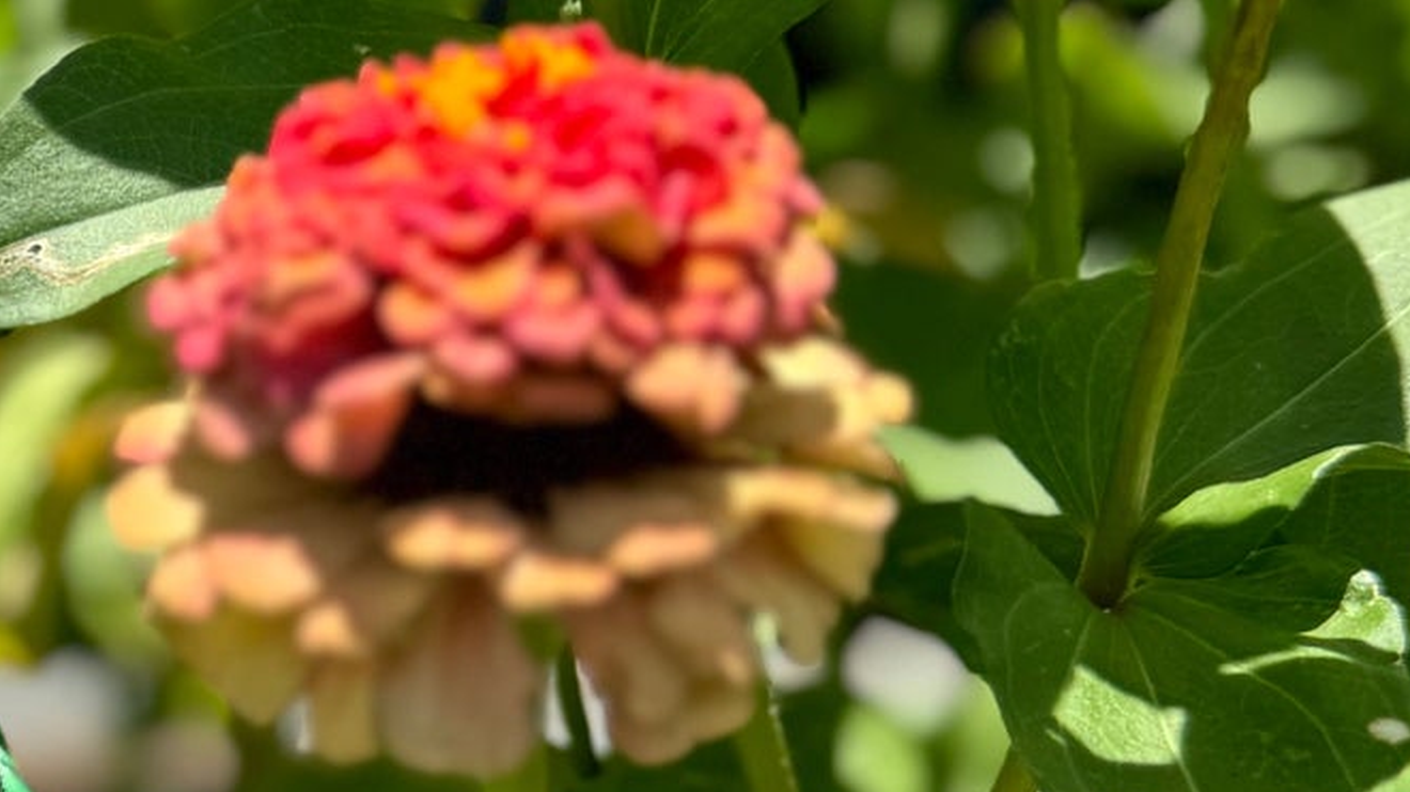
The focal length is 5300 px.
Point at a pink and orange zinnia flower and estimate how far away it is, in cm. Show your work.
Position in the image: (511, 410)
Endpoints: (157, 607), (823, 238)
Span in pixels = √((823 − 157)² + (607 − 238)²) = 761 px
Actual span ≈ 5.9 cm
Distance = focal length × actual span / span in pixels = 5300 × 5.9 / 761 = 41.1 cm
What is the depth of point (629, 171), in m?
0.407
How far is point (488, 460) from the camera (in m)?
0.411
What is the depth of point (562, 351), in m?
0.397
